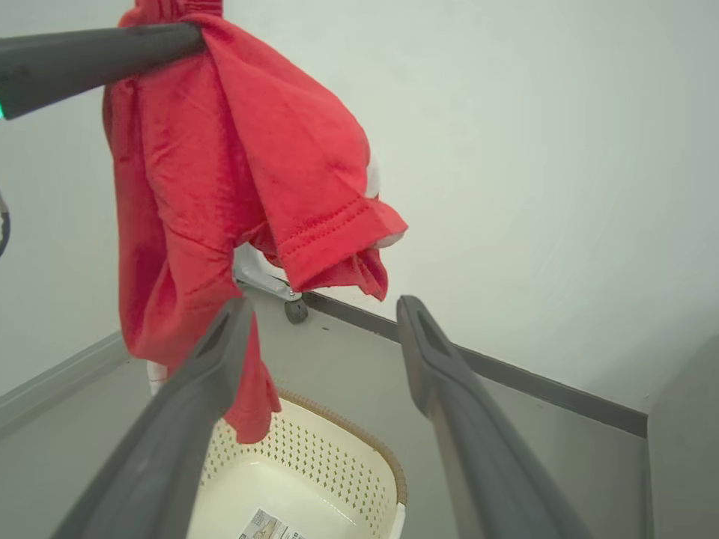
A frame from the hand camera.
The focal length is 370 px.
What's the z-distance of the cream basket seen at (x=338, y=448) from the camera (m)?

It's 0.455m away.

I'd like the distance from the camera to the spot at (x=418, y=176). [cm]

Looks like 63.7cm.

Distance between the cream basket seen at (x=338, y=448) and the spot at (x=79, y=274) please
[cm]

Looks like 55.2cm.

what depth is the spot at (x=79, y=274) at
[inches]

24.1in from the camera.

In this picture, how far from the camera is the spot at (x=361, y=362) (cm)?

It's 77.7cm away.

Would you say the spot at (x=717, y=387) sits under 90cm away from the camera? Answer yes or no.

yes

